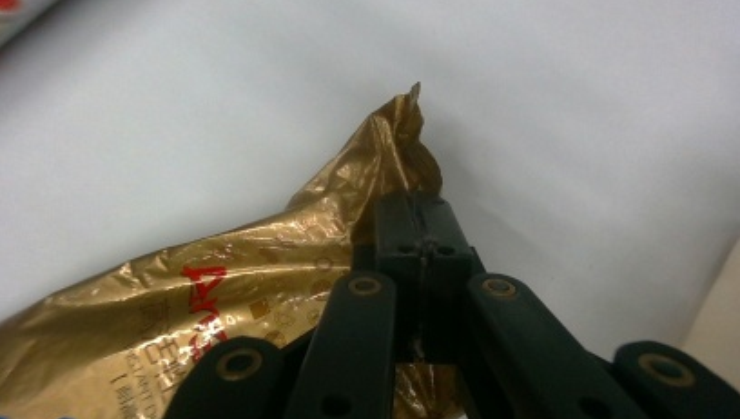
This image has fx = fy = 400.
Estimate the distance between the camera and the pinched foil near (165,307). The depth is 10.2 cm.
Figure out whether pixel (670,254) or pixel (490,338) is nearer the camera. Pixel (490,338).
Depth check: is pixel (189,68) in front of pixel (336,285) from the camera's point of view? No
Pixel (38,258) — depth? Somewhere near 13.5 cm.
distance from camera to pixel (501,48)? About 14.9 cm.
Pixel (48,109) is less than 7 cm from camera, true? No
